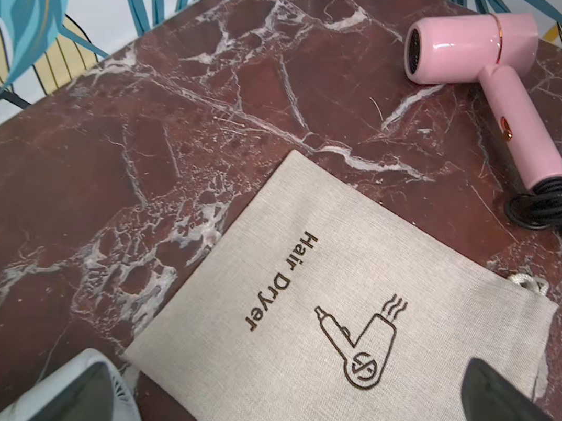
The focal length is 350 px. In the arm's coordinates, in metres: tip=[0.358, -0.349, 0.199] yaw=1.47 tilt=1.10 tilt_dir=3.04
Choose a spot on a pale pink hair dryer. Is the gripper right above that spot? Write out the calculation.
Pale pink hair dryer: pixel (462, 48)
Where the gripper would land: (287, 420)
Gap right in the picture ≈ 0.184 m
Gap up in the picture ≈ 0.297 m
Picture right, in the arm's axes = (cos(yaw), sin(yaw)) = (cos(1.47), sin(1.47)) = (0.101, 0.995)
Picture up, in the arm's axes = (-sin(yaw), cos(yaw)) = (-0.995, 0.101)
Move = gap right × picture right + gap up × picture up = 0.184 × (0.101, 0.995) + 0.297 × (-0.995, 0.101) = (-0.277, 0.213) m
New position = tip + move = (0.358, -0.349) + (-0.277, 0.213) = (0.081, -0.136) m
Distance to move = √((-0.277)² + 0.213²) = 0.349 m
Lined up (within 0.02 m)? 0.349 ≥ 0.02, so no
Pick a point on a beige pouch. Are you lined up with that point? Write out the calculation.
Beige pouch: pixel (316, 338)
Where the gripper would land: (287, 420)
Gap right in the picture ≈ 0.022 m
Gap up in the picture ≈ 0.049 m
Picture right, in the arm's axes = (cos(yaw), sin(yaw)) = (cos(1.47), sin(1.47)) = (0.101, 0.995)
Picture up, in the arm's axes = (-sin(yaw), cos(yaw)) = (-0.995, 0.101)
Move = gap right × picture right + gap up × picture up = 0.022 × (0.101, 0.995) + 0.049 × (-0.995, 0.101) = (-0.047, 0.027) m
New position = tip + move = (0.358, -0.349) + (-0.047, 0.027) = (0.311, -0.322) m
Distance to move = √((-0.047)² + 0.027²) = 0.054 m
Lined up (within 0.02 m)? 0.054 ≥ 0.02, so no
